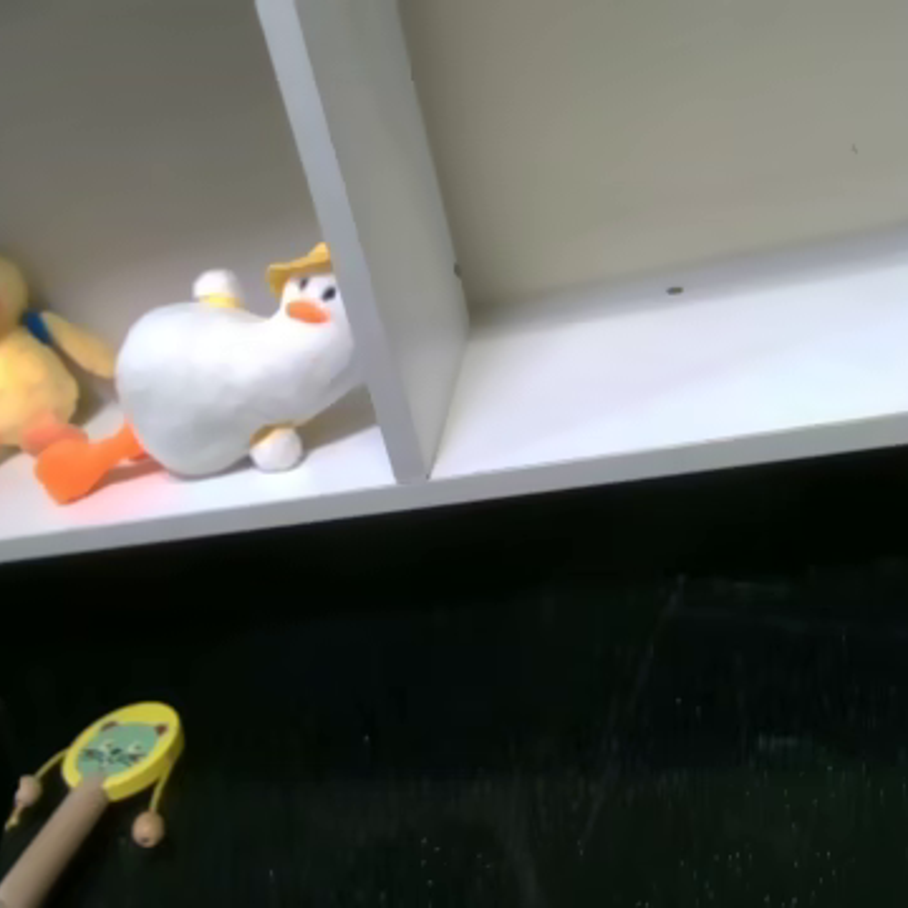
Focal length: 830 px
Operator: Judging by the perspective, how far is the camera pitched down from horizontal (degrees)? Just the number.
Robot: 28
